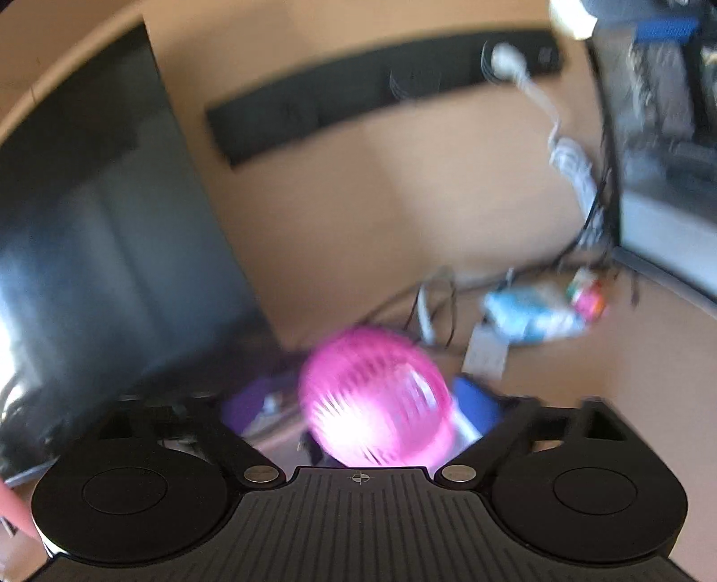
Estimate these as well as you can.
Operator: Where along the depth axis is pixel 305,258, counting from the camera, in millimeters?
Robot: 425mm
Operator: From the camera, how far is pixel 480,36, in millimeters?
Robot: 313mm
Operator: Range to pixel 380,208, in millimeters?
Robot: 414mm
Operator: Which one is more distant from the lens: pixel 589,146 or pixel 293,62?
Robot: Pixel 589,146
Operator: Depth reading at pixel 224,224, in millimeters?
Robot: 386mm
